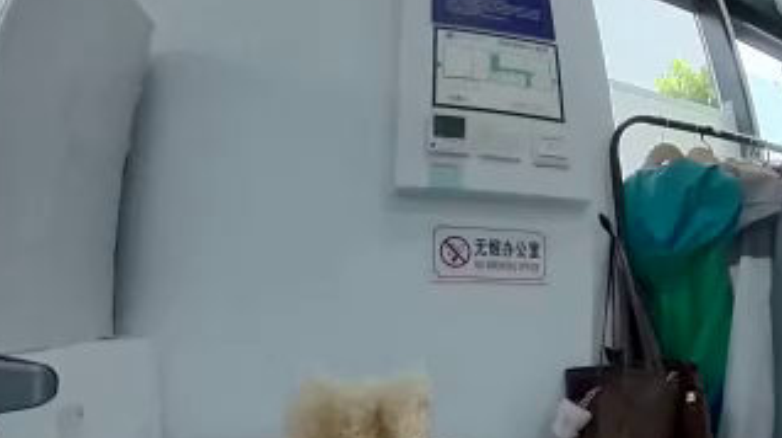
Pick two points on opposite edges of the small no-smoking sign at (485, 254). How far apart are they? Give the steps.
Physical size ≈ 24.2 cm
Endpoints: (433, 253), (543, 257)
Size in pixels = √((543 - 433)² + (257 - 253)²) = 110 px
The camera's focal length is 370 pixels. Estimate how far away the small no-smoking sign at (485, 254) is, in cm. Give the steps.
Depth = focal length × physical size / size in pixels = 370 × 24.2 / 110 = 81.4 cm
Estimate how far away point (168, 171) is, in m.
0.69
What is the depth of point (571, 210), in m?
0.79
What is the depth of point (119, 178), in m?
0.61
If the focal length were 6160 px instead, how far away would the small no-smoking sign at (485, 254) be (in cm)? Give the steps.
Depth = focal length × physical size / size in pixels = 6160 × 24.2 / 110 = 1355.2 cm
